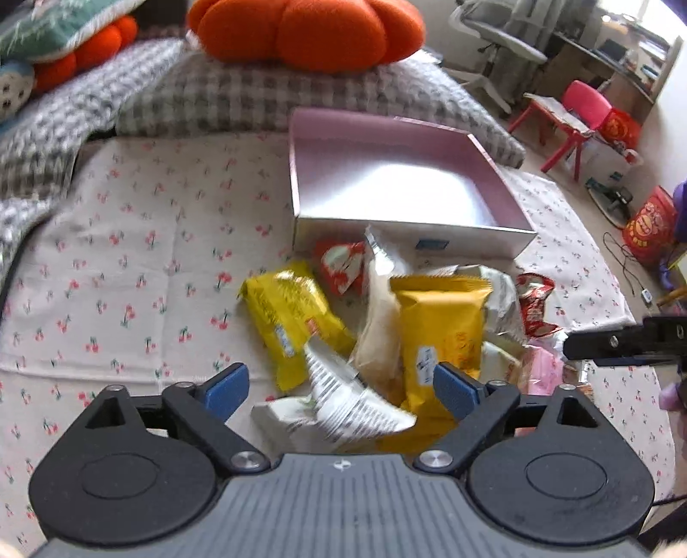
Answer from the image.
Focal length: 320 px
> quick check: the grey checked blanket at (241, 99) or the empty pink-lined box at (408, 240) closer to cam?
the empty pink-lined box
> How far from the camera would you say the orange-yellow packet at (442, 326) is?
around 190 mm
> So how far away from us is the yellow packet at (292, 317) in this picture?
around 220 mm
> How far does the camera sit from point (331, 226)?
around 249 mm
